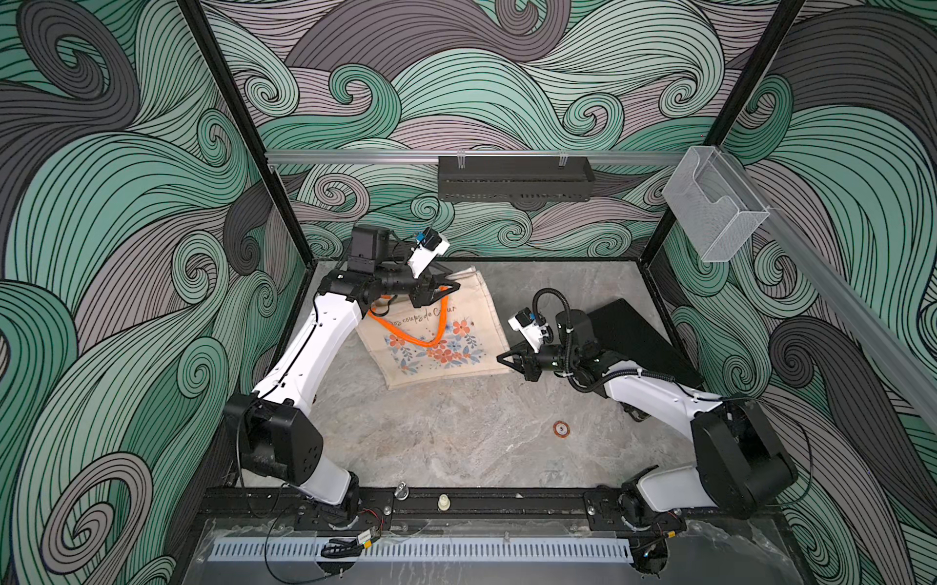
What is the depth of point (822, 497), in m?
0.67
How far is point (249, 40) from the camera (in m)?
0.78
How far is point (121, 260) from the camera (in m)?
0.59
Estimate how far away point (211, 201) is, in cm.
79.9
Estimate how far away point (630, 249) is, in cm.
126.8
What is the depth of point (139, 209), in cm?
62.0
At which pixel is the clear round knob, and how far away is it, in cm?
(402, 493), 75.1 cm
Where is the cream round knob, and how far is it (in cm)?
(444, 503), 72.6 cm
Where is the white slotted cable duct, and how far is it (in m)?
(363, 549), 0.708 m
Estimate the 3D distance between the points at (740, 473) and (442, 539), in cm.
55.7
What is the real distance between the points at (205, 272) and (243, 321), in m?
0.18
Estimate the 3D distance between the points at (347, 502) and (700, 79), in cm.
119.1
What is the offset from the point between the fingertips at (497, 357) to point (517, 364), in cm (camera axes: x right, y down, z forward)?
4.2, 1.2, -2.5
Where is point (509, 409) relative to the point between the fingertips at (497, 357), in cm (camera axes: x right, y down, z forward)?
3.8, 14.6, 7.1
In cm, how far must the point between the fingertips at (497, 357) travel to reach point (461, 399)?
17.8
